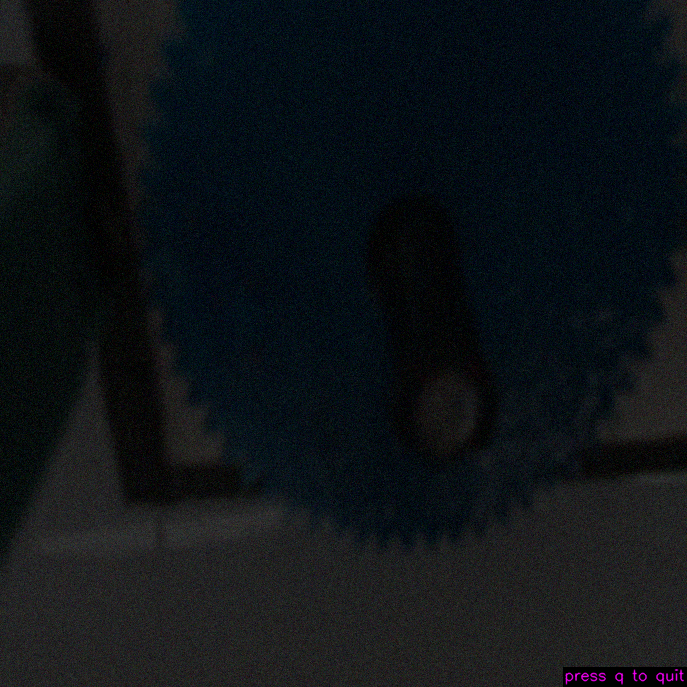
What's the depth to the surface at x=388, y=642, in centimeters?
Roughly 40.1 cm.
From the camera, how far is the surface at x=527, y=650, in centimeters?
Roughly 40.5 cm.
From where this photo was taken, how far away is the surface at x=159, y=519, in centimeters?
Roughly 36.5 cm.
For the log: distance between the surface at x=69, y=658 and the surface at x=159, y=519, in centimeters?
Roughly 16.7 cm.
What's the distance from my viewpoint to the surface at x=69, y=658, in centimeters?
Roughly 41.6 cm.
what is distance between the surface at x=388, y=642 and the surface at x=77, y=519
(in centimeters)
Roughly 22.4 cm.
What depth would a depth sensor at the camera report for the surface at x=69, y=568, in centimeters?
Roughly 38.6 cm.
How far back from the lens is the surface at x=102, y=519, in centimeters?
Roughly 36.9 cm.
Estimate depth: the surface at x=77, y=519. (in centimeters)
Roughly 37.1 cm.
